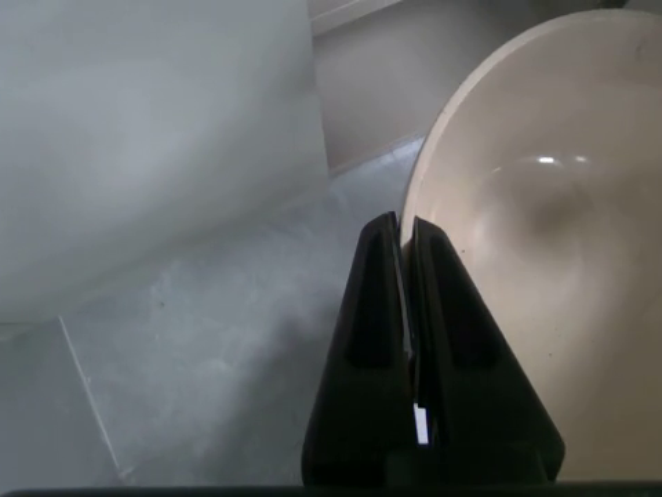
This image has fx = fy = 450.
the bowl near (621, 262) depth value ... 0.16 m
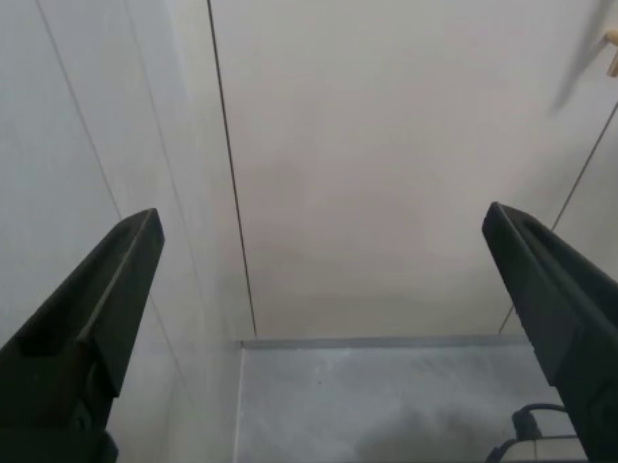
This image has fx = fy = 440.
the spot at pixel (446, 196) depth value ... 0.65 m
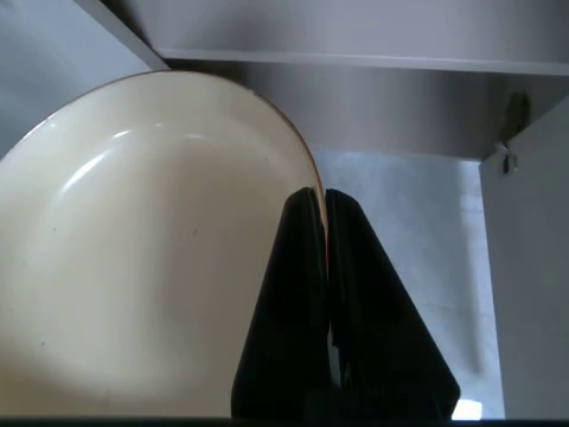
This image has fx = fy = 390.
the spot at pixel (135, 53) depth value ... 0.36 m
